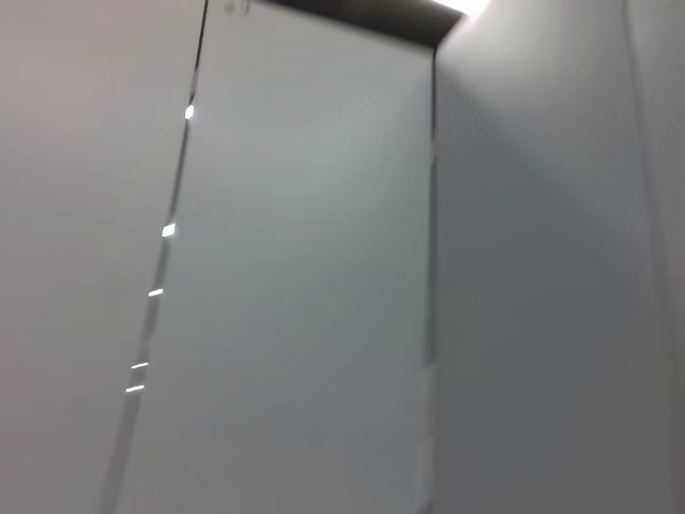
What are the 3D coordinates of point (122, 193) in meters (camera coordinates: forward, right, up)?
(0.794, -0.277, 0.080)

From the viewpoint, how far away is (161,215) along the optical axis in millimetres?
806

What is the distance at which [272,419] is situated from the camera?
2.669 feet

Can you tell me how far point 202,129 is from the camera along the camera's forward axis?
2.782 feet

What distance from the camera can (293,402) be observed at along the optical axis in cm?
82.8

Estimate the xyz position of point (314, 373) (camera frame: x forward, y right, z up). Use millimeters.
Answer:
(846, -46, -150)

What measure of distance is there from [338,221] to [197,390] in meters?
0.293

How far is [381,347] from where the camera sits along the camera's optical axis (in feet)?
2.916

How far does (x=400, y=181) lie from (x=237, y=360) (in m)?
0.352

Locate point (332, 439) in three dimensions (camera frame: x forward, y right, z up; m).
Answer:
(0.837, -0.022, -0.233)

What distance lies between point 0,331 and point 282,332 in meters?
0.319

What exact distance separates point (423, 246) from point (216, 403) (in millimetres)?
365

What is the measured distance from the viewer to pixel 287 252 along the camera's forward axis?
0.862 meters

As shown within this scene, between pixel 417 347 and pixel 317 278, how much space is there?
175 mm

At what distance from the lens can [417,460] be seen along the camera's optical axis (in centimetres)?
87.8

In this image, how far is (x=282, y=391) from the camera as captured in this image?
2.706 ft

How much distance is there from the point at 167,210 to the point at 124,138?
0.102 m

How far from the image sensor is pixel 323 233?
886mm
